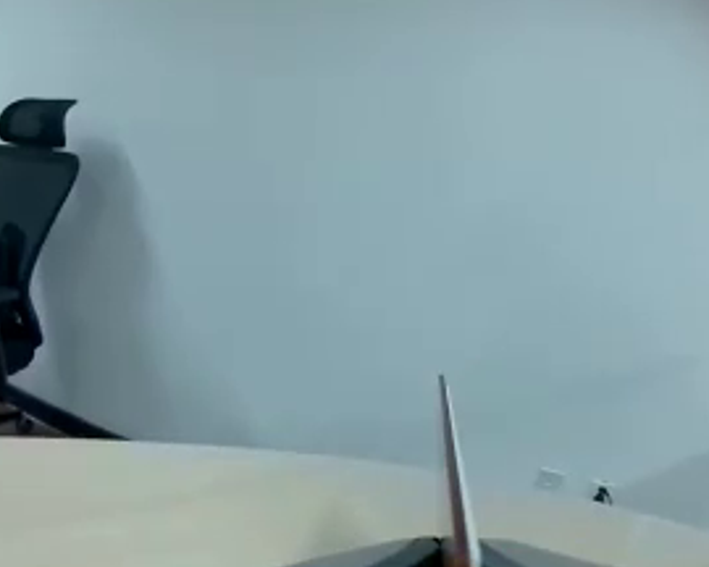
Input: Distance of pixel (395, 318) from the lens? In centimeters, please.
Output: 112.8cm
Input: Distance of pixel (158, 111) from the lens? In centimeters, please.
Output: 125.2cm
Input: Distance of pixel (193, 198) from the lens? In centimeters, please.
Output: 123.4cm
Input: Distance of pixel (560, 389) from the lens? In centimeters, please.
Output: 103.8cm
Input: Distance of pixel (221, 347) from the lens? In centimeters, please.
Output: 122.8cm
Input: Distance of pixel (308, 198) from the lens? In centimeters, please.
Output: 116.7cm
